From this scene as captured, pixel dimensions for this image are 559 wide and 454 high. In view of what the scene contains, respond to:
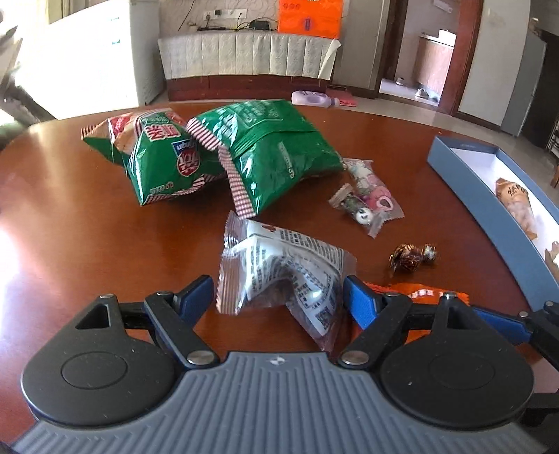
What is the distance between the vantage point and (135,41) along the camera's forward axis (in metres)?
1.17

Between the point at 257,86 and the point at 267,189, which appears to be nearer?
the point at 267,189

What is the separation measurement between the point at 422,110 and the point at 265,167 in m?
2.49

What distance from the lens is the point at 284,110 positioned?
212 millimetres

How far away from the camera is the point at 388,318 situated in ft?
0.27

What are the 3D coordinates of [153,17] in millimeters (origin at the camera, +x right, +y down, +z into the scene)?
(-909, -1451, 1299)

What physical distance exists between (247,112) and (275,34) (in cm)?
159.8

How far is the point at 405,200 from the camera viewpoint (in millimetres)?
248

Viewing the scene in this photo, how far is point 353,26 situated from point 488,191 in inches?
80.73

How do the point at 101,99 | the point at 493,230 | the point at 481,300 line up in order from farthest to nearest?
the point at 101,99, the point at 493,230, the point at 481,300

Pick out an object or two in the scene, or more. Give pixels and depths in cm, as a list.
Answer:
- blue box (465, 164): 23.8 cm
- small pink candy bag (370, 196): 23.9 cm
- brown wooden table (87, 227): 19.3 cm

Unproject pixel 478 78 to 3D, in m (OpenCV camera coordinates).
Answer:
(2.022, -1.400, 1.740)

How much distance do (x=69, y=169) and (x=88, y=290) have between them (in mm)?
211

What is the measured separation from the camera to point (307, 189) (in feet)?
0.81

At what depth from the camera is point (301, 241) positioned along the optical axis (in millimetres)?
136

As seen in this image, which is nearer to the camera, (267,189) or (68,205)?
(267,189)

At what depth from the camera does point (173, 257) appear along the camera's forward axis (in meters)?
0.18

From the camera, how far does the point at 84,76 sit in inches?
47.43
